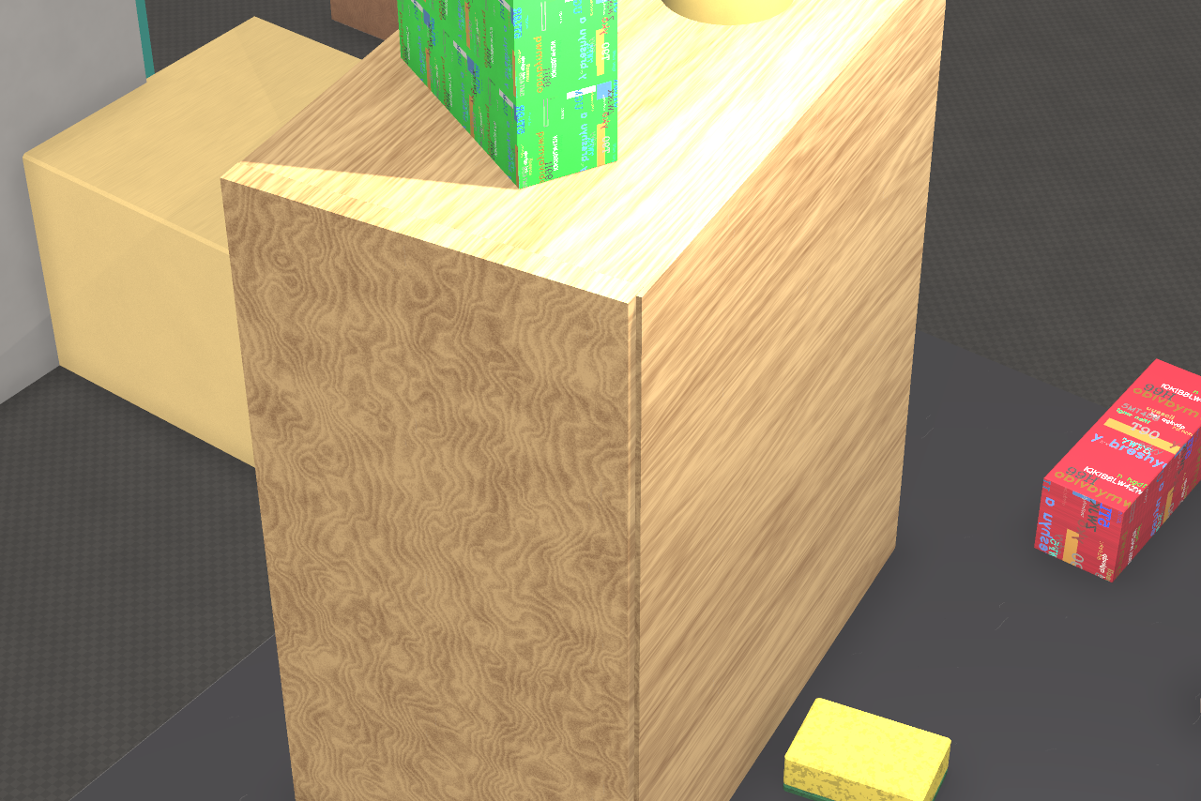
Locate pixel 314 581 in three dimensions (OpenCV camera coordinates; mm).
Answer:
(-184, 117, 1574)

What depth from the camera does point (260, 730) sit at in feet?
5.88

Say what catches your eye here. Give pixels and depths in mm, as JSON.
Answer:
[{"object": "sponge", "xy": [863, 758], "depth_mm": 1720}]

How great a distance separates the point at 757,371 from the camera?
151.7 cm

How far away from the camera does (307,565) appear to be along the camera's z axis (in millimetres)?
1568

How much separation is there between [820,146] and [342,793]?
0.57 m

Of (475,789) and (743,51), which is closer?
(743,51)

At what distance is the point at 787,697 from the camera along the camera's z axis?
1.79 metres

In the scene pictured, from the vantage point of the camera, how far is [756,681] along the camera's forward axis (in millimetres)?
1711

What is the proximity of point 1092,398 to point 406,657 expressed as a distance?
5.533 feet

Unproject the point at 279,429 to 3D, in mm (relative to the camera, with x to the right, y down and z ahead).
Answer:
(-198, 18, 1505)

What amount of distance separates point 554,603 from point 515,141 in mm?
286

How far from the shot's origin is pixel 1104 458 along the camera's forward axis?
191.7 centimetres

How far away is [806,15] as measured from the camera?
1.55m

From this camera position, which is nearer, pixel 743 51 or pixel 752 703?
pixel 743 51

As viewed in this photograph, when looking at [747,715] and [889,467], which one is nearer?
[747,715]

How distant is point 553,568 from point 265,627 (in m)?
1.36

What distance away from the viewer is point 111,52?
3.00 metres
